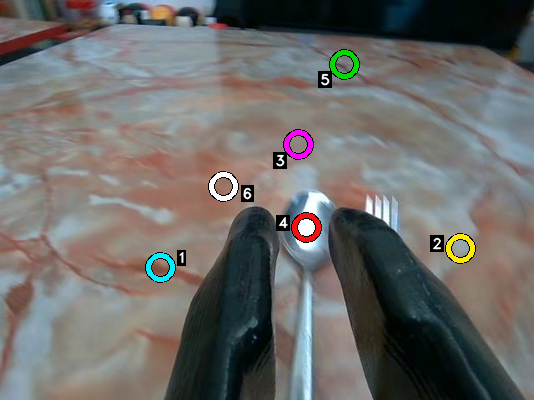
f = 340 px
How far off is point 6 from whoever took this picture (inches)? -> Around 10.8 in.
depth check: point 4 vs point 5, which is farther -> Point 5.
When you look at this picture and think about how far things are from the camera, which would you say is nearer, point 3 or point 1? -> Point 1.
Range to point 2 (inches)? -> Around 8.9 in.
